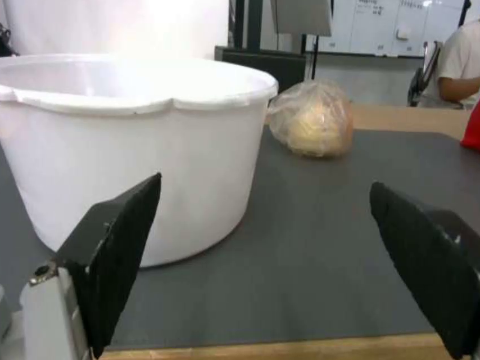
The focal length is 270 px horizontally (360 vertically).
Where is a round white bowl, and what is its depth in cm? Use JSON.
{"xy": [126, 145], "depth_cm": 15.1}
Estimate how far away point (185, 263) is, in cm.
20.3
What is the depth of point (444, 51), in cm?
185.0
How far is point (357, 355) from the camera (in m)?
0.16
